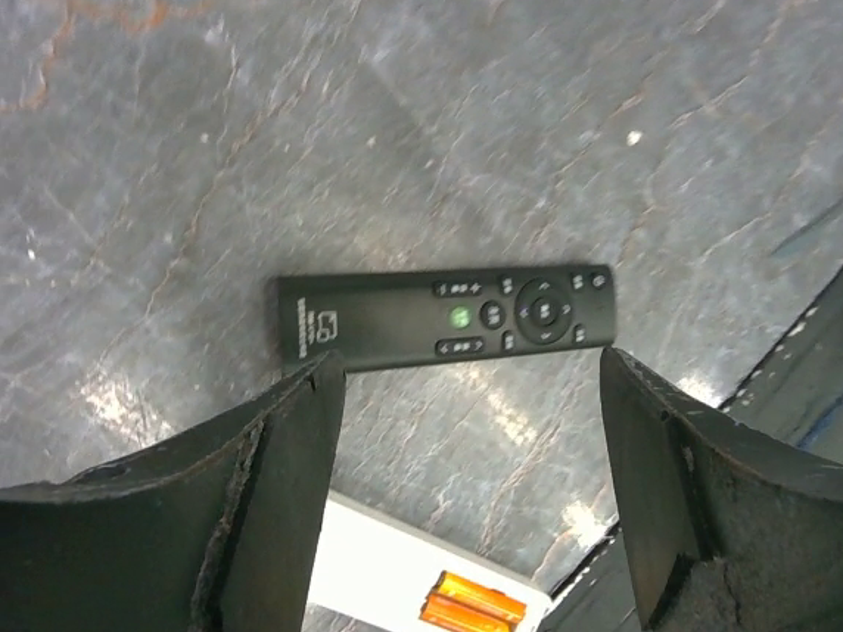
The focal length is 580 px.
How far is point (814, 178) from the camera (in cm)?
35.0
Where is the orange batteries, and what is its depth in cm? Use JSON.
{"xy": [470, 607], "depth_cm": 23.6}
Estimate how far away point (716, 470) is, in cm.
7.8
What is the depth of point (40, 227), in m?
0.192
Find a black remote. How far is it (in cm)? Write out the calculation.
Pixel: (447, 317)
Edge pixels: (277, 325), (615, 311)
Span in the image = √((615 - 277)² + (325 - 311)²) = 338 px
Real span ≈ 14.9 cm
Depth = focal length × real span / span in the image = 580 × 14.9 / 338 = 25.6 cm
